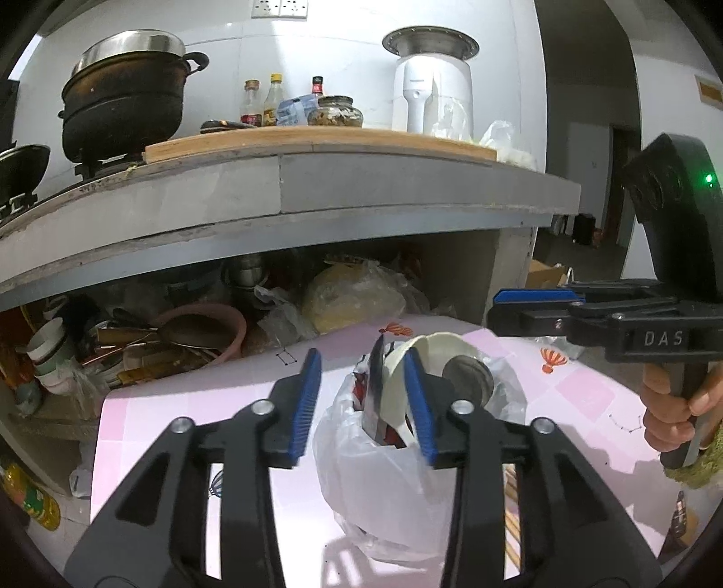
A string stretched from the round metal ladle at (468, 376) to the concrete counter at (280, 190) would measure two hundred twenty-one millimetres.
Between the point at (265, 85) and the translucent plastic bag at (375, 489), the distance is eight hundred seventy-eight millimetres.
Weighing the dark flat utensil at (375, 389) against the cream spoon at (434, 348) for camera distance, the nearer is the dark flat utensil.
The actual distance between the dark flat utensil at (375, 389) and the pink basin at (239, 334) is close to four hundred thirty-one millimetres.
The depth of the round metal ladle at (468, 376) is one hundred sixty millimetres.
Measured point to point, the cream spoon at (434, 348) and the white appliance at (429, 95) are six hundred sixteen millimetres apart.
